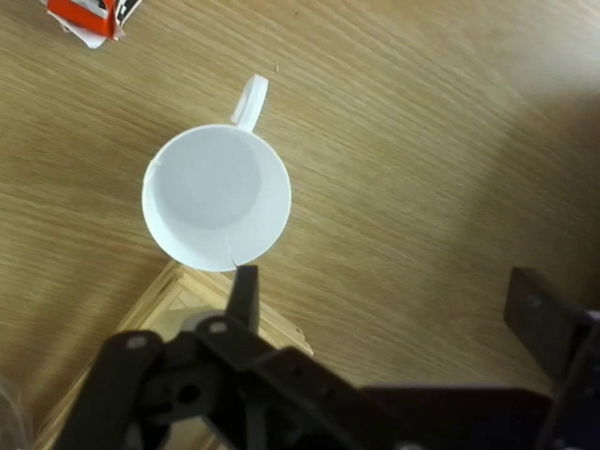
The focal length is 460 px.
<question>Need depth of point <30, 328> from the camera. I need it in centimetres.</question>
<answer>29.7 centimetres.</answer>
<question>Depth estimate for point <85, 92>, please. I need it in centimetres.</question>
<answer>27.0 centimetres.</answer>
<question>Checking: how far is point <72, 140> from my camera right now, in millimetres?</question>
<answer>275 millimetres.</answer>
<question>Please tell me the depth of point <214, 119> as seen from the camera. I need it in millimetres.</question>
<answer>289 millimetres.</answer>
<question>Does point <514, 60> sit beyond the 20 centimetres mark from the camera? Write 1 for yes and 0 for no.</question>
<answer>1</answer>
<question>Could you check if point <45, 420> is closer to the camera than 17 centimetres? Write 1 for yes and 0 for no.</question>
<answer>0</answer>
